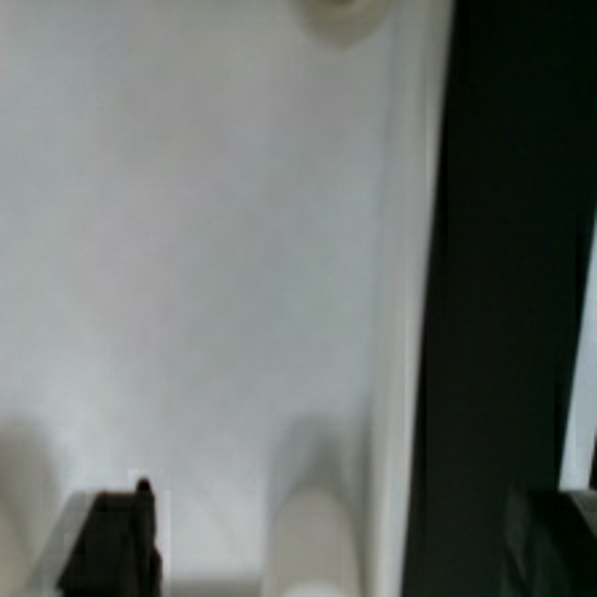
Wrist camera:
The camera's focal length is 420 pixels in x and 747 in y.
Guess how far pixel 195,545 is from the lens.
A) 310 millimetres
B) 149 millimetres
B) 149 millimetres
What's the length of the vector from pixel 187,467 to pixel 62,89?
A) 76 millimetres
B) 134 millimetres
A) 76 millimetres
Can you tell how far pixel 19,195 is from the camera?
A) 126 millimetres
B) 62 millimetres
A) 126 millimetres
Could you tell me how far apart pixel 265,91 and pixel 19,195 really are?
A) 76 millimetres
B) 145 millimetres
A) 76 millimetres
